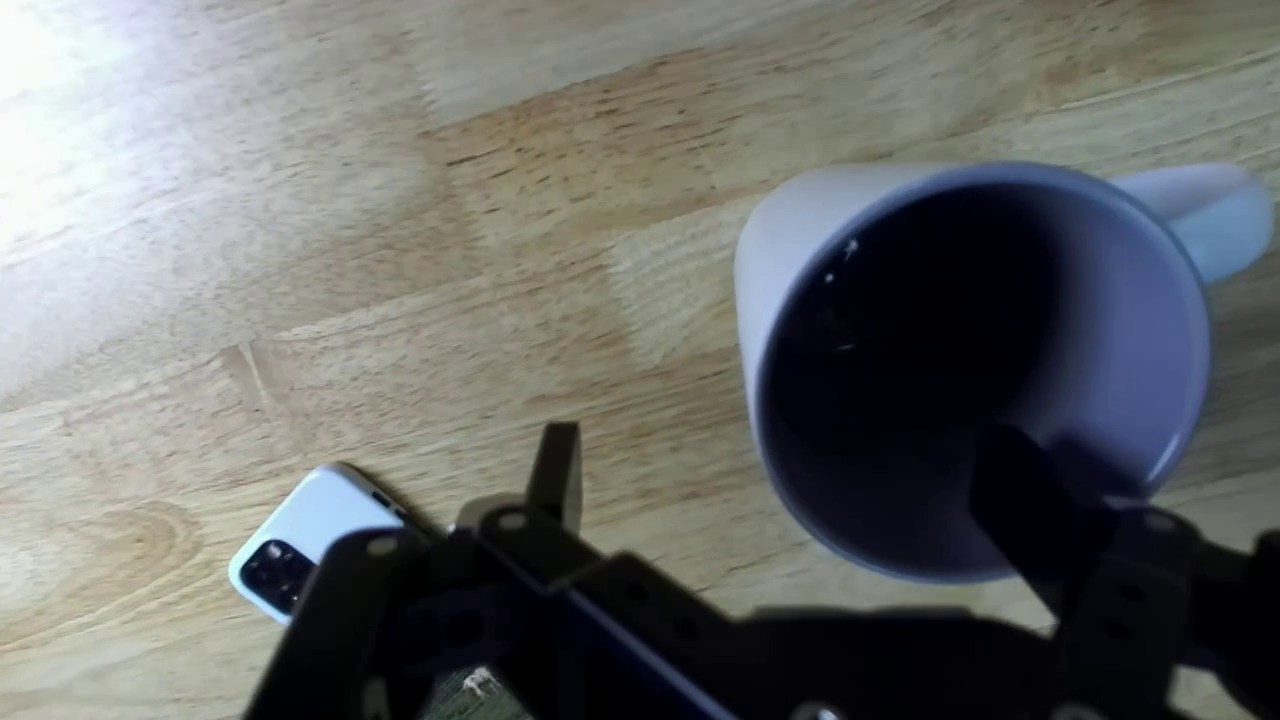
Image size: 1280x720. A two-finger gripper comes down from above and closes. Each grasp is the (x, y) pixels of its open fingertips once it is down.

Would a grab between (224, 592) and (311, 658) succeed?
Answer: No

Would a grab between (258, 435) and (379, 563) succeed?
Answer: Yes

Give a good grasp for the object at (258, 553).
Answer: [[258, 485], [346, 566]]

